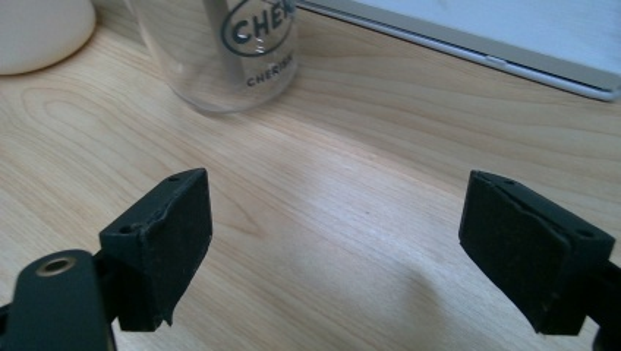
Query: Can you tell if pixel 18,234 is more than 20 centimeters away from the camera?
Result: No.
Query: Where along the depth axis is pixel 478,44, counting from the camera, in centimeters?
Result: 17.2 centimeters.
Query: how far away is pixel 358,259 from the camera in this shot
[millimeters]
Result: 121 millimeters.
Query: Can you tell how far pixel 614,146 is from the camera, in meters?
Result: 0.145 meters.
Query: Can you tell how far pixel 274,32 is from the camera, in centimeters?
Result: 14.4 centimeters.
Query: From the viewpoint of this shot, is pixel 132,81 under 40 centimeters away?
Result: Yes.
